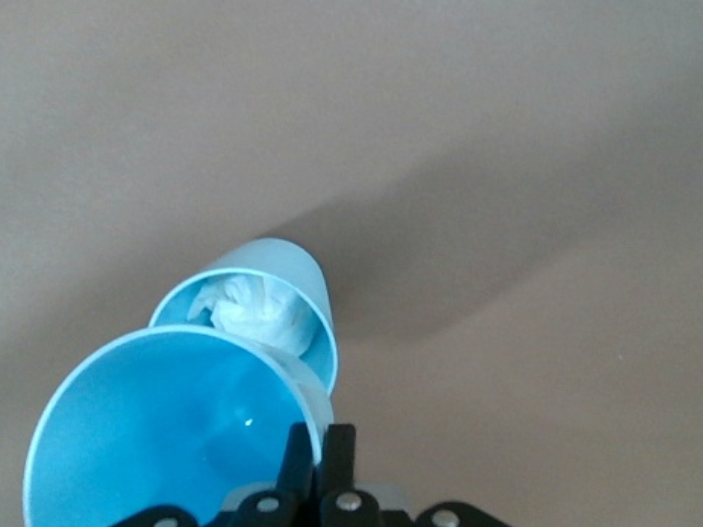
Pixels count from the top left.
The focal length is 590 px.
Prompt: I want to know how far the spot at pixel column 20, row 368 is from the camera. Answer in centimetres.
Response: I'd estimate 32.7 centimetres.

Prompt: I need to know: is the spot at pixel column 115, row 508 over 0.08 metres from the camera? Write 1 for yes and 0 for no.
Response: 1

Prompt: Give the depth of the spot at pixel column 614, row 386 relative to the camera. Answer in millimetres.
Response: 317 millimetres from the camera.

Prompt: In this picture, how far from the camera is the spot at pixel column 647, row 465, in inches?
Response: 13.0 inches from the camera.

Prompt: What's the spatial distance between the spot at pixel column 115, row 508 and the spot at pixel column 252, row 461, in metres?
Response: That's roughly 0.061 metres.

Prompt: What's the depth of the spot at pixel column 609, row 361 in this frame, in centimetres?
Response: It's 31.3 centimetres away.

